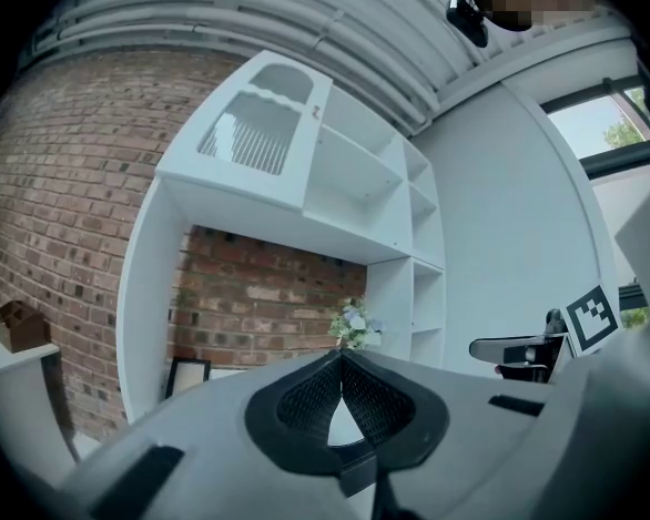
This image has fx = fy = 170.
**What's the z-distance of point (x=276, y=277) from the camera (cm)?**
59.6

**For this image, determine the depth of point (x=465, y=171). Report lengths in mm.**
881

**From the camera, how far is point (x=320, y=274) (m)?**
0.681

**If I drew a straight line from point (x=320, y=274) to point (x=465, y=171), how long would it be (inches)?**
48.2

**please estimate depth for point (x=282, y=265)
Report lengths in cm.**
61.2

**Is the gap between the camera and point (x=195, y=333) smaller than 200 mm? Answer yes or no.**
No

